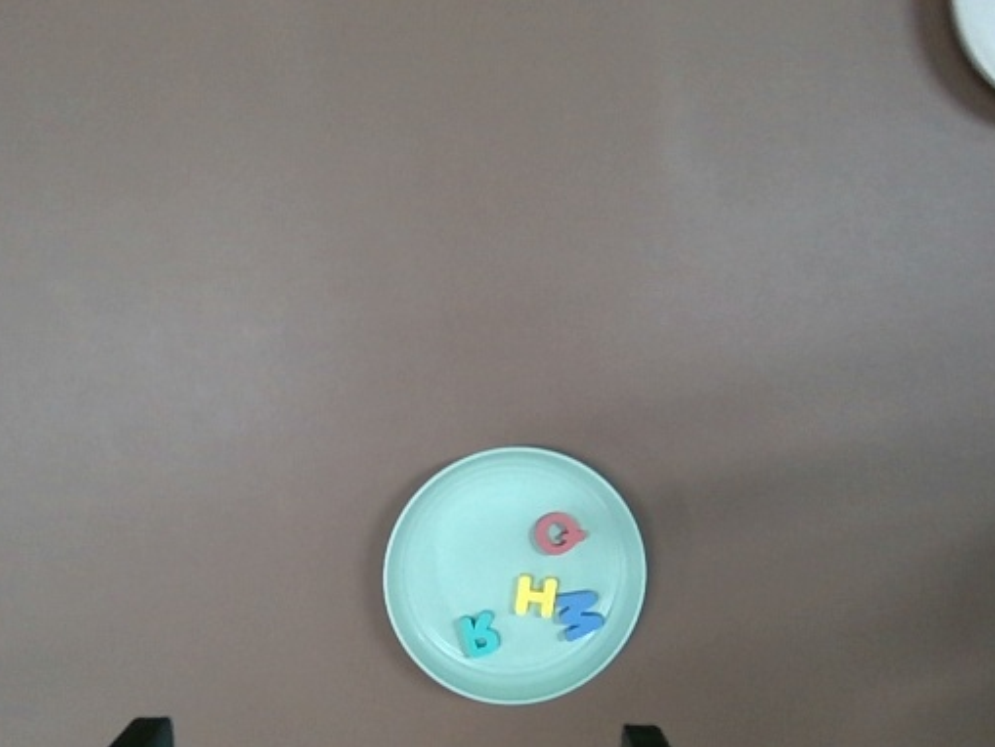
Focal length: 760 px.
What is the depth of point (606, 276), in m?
0.57
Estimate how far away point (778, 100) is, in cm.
56.2
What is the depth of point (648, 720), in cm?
61.8
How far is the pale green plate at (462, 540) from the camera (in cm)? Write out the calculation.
Actual size: about 20.0 cm
Edge pixels: (384, 575), (646, 575)
Size in the image = 646 - 384 = 262 px
Distance from the camera = focal length * actual size / size in the image = 760 * 20.0 / 262 = 58.0 cm
